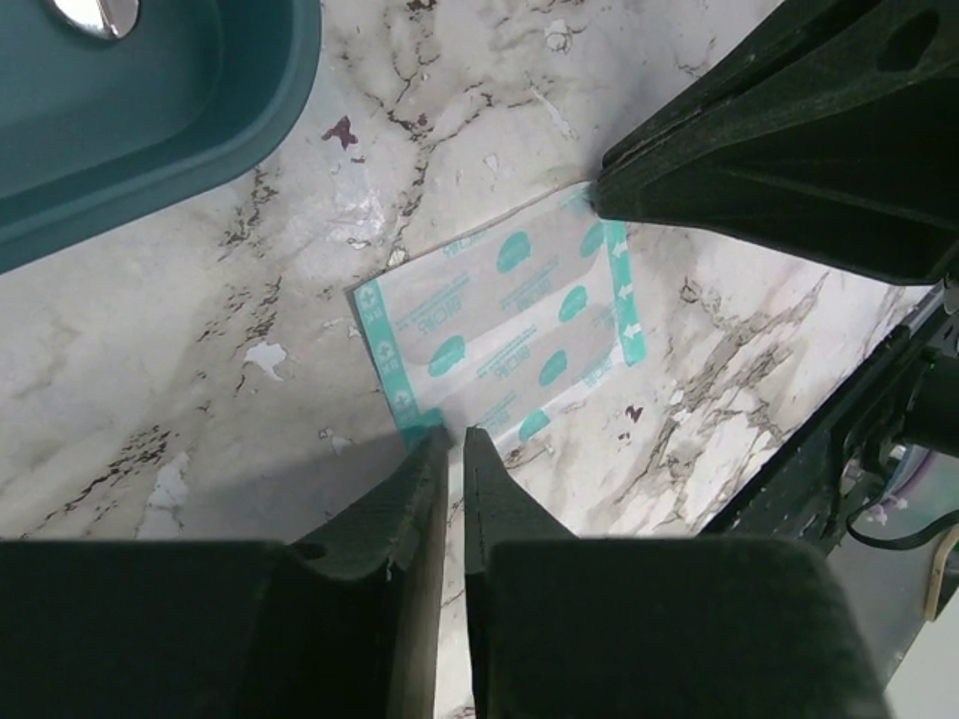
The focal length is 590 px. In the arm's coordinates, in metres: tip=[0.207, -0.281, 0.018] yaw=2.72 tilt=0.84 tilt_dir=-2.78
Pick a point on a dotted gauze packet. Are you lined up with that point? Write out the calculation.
Dotted gauze packet: at (495, 330)
Where the gripper would land if lowered straight down: (443, 432)
Error right in the image ~ 0.018 m
Error up in the image ~ 0.024 m
Image right, in the arm's axes = (cos(yaw), sin(yaw)) = (cos(2.72), sin(2.72)) = (-0.912, 0.409)
Image up, in the arm's axes = (-sin(yaw), cos(yaw)) = (-0.409, -0.912)
Move = error right * image right + error up * image up = 0.018 * (-0.912, 0.409) + 0.024 * (-0.409, -0.912) = (-0.026, -0.015) m
Target = tip + move = (0.207, -0.281) + (-0.026, -0.015) = (0.181, -0.296) m
Length of the move = sqrt((-0.026)**2 + (-0.015)**2) = 0.030 m
Lined up (within 0.02 m)? 0.030 >= 0.02, so no
